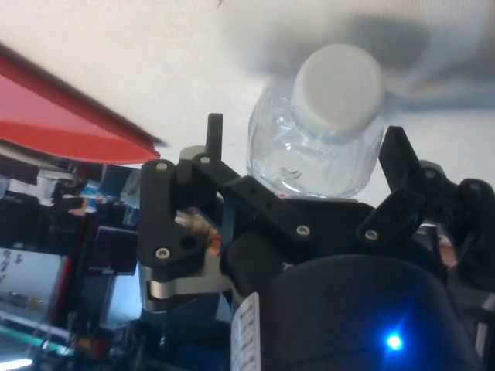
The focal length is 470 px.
Is the width of the white cap at x=339, y=89 shorter than 6 centimeters? yes
which way must the white cap at x=339, y=89 travel sideways to end up centred in the photo? left
Toward the bottle at x=317, y=124, how far does the white cap at x=339, y=89 need to go in each camera direction: left/right, up/down, forward/back? (Unit: cm) 0.7 to the left, then 1.2 down, then 0.2 forward
